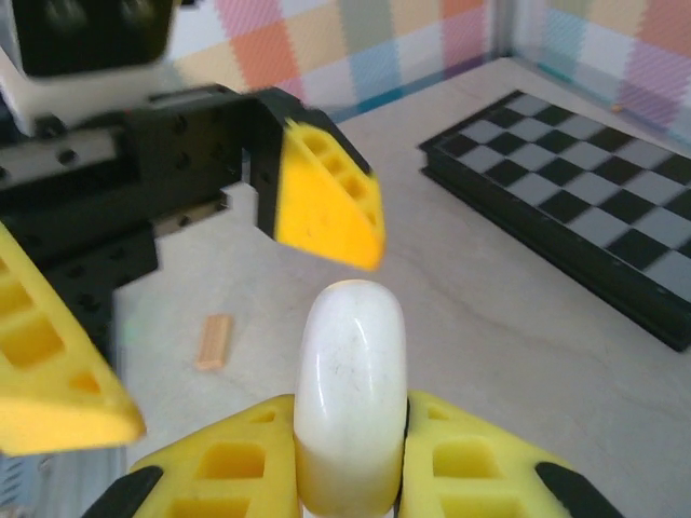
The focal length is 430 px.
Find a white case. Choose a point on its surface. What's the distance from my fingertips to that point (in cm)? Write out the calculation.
Where the fingertips would meet: at (347, 420), depth ≈ 9.3 cm
White case: at (351, 368), depth ≈ 7.0 cm
Ahead = object depth − fingertip depth = 7.0 − 9.3 = -2.3 cm
Right of the fingertips ≈ 0.0 cm
Down from the fingertips ≈ -1.7 cm
Distance = √(ahead² + right² + down²) = √((-2.3)² + 0.0² + (-1.7)²) = 2.9 cm
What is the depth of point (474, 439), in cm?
7.0
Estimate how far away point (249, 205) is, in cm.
61.8
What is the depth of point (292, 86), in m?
0.71
